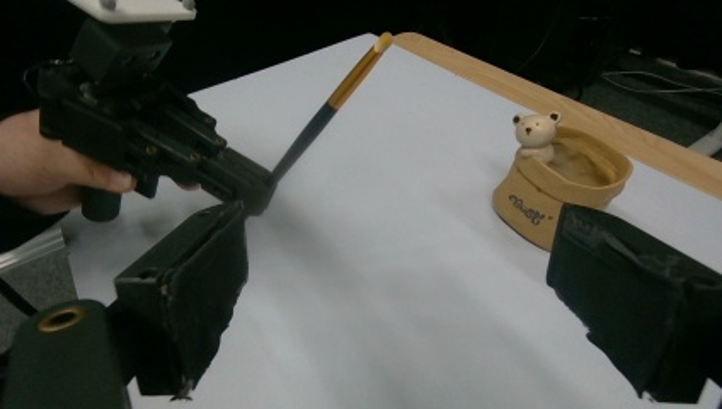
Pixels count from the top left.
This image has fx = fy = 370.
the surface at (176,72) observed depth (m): 0.961
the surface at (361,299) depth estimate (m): 0.286
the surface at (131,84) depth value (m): 0.219
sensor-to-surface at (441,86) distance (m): 0.507
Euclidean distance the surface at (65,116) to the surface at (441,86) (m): 0.428
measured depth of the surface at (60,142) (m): 0.212
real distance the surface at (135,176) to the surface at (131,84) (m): 0.056
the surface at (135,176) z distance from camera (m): 0.212
